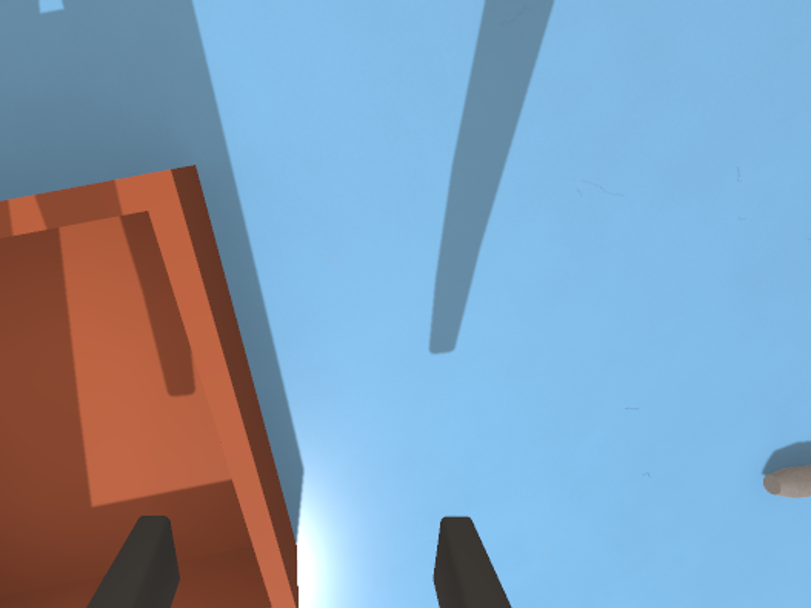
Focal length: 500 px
Which direction, left or right, aligns the end effector with the tray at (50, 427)? left
Are the gripper and the point at (213, 119) aligned to within 2 inches? True or false? false
Would the jaws have to travel up or down in the wrist-cam image to be aimed directly at the tray? up
